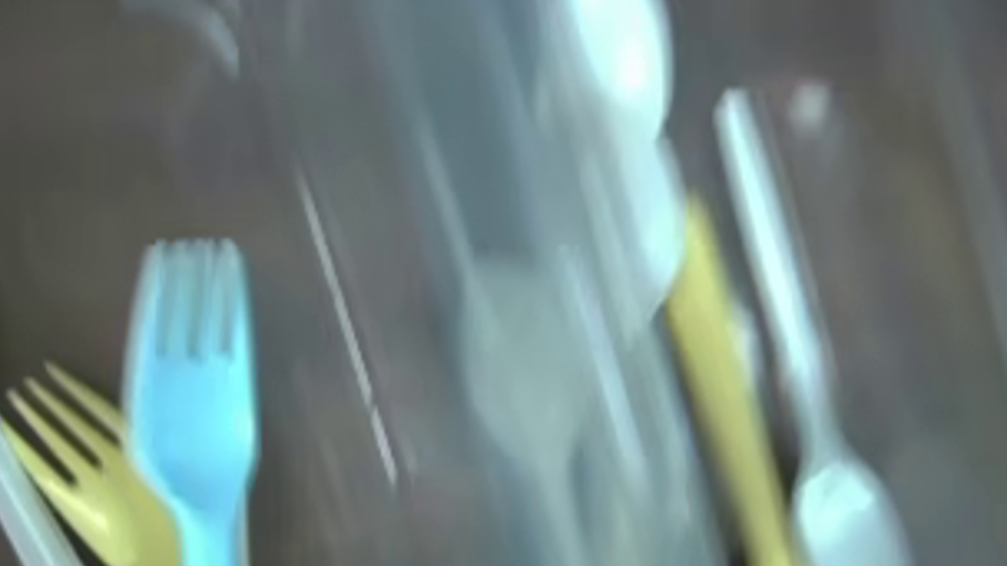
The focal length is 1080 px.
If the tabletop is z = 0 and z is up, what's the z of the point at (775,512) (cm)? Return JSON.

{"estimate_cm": 1.9}

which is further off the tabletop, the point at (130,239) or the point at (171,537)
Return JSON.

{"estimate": "point at (171,537)"}

